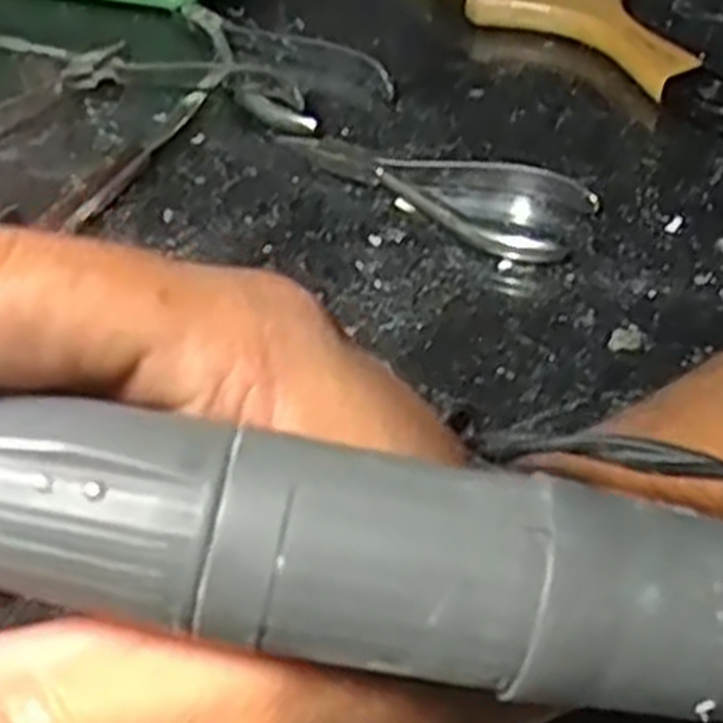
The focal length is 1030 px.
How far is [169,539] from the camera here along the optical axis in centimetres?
12.0

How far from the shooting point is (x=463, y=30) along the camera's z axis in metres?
0.497

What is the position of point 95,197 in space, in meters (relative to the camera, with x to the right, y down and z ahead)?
(-0.093, -0.059, 0.380)

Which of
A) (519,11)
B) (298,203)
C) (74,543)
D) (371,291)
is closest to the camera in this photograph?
(74,543)

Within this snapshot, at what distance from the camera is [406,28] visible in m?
0.485

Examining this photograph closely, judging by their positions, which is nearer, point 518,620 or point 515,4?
point 518,620

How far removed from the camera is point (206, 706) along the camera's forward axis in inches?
5.33

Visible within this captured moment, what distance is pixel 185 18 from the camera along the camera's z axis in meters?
0.478

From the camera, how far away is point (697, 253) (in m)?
0.363

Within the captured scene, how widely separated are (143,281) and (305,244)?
9.53 inches

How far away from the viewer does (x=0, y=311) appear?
11.9 centimetres

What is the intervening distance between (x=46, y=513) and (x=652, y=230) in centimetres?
29.5

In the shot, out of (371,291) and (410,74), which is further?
(410,74)

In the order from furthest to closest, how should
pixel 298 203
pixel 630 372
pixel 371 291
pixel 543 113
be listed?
pixel 543 113
pixel 298 203
pixel 371 291
pixel 630 372

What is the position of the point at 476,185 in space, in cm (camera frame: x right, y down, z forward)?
(4.4, -6.7, 39.1)

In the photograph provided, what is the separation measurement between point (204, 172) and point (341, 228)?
0.207 feet

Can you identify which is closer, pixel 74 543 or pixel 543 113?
pixel 74 543

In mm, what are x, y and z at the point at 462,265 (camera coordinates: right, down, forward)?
(36, -34, 359)

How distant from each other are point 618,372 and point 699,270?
6.2cm

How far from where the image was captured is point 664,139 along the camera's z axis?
1.372 feet

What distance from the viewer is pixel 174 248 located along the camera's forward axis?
373 millimetres

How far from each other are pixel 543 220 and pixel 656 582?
0.262m

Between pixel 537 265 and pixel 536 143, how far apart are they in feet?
0.284
